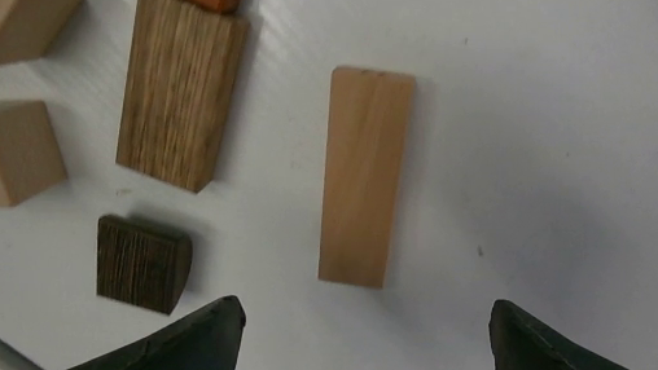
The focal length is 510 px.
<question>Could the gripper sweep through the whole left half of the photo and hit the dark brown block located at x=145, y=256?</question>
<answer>yes</answer>
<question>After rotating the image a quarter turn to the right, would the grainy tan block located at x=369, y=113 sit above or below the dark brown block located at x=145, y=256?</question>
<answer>below</answer>
